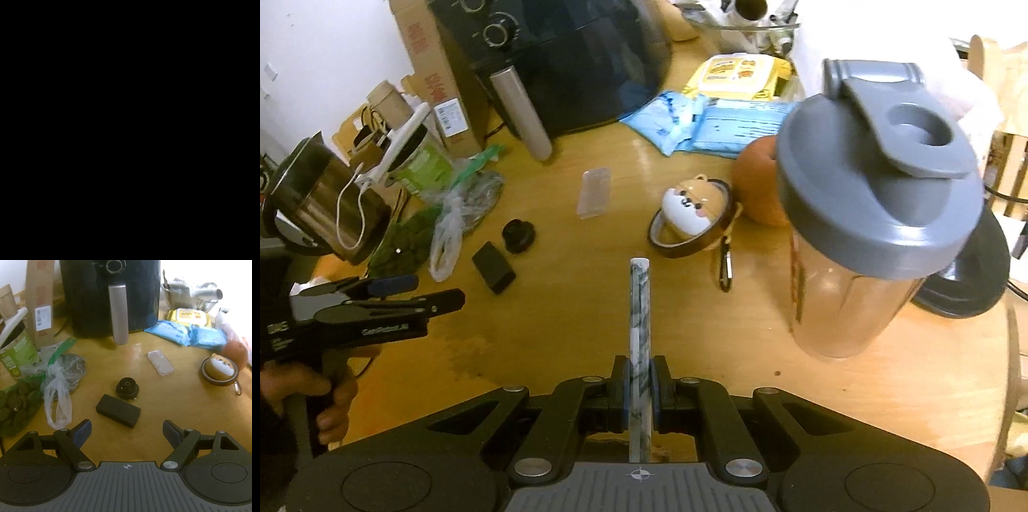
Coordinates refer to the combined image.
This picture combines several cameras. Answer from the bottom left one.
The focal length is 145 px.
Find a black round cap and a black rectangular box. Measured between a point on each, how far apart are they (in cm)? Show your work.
Black round cap: at (127, 388), depth: about 23.9 cm
Black rectangular box: at (118, 410), depth: about 22.2 cm
Difference in the image plane: about 3.7 cm
Depth difference = 23.9 - 22.2 = 1.7 cm
Total distance = sqrt(difference in the image plane^2 + depth difference^2) = sqrt(3.7^2 + 1.7^2) = 4.1 cm
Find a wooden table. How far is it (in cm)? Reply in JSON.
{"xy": [167, 407], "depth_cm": 24.0}
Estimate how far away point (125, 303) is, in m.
0.240
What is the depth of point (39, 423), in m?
0.221
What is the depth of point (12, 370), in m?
0.257
